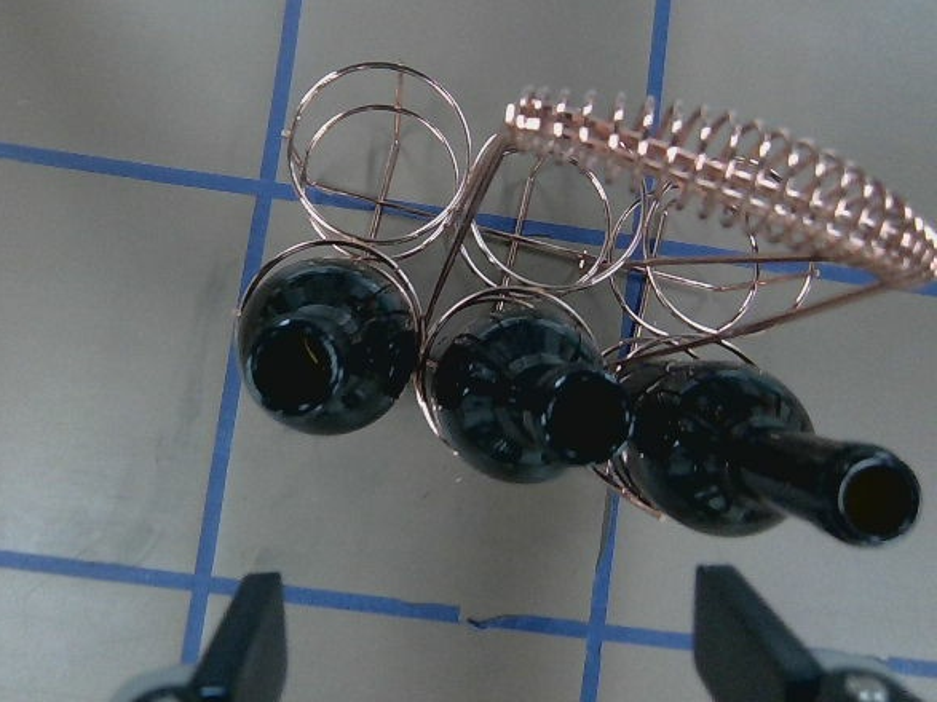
Determine whether the gripper is lined up with the bottle at (725, 453) to a tolerance of 2 in. Format: JSON -> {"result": false}
Project the fingertip-to-bottle at (725, 453) vector onto the approach axis: how long is it in inches? Format: JSON -> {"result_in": 4.6}
